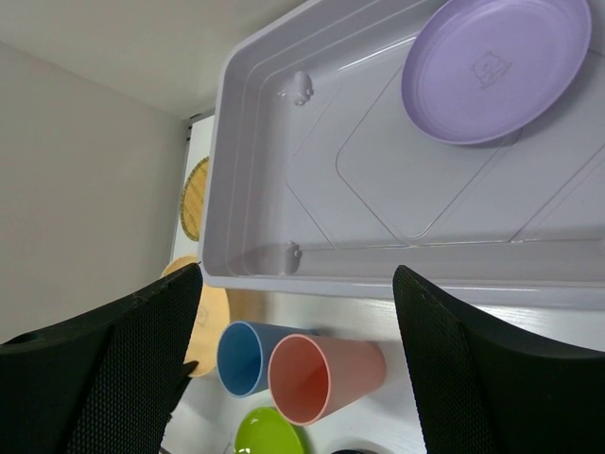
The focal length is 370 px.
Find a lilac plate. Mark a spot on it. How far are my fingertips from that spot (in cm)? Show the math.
Where the fingertips would meet: at (296, 272), depth ≈ 14.9 cm
Lilac plate: at (492, 71), depth ≈ 42.4 cm
Forward = object depth - fingertip depth = 42.4 - 14.9 = 27.5 cm
Right of the fingertips ≈ 21.5 cm
Down from the fingertips ≈ -19.5 cm
Distance = √(forward² + right² + down²) = √(27.5² + 21.5² + (-19.5)²) = 40.0 cm
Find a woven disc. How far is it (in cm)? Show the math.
Position in the image: (194, 199)
Edges: (187, 237), (197, 163)
Apparent span = √((197 - 187)² + (237 - 163)²) = 75 px
True span ≈ 15.9 cm
Distance from the camera = focal length × true span / apparent span = 370 × 15.9 / 75 = 78.4 cm
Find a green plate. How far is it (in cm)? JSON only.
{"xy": [270, 433], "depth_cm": 54.3}
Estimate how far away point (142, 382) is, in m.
0.098
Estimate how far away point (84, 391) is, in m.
0.073
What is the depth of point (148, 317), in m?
0.101
